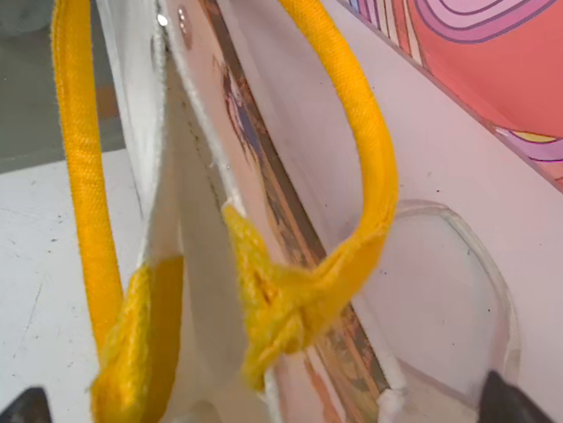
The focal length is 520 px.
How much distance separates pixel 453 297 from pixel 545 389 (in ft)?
0.396

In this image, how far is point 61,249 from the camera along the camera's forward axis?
0.447m

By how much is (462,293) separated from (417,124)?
8.19 inches

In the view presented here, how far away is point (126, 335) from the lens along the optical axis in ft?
0.430

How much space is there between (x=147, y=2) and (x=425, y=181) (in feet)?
1.697

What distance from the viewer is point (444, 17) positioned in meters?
0.681

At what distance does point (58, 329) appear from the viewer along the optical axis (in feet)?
1.390

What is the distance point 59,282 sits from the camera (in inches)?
17.18

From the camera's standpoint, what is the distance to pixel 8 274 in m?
0.426

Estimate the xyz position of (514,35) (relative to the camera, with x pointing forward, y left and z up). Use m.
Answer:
(0.644, -0.299, 0.213)

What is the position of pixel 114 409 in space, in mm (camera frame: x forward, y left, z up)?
(131, 40, -42)

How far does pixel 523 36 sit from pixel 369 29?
0.209 metres

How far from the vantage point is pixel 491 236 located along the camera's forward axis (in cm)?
62.6

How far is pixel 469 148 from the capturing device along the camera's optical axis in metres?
0.677

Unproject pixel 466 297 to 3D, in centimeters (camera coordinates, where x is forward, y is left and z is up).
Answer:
(56.9, -19.3, -7.9)

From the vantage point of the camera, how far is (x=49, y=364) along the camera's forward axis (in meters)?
0.413
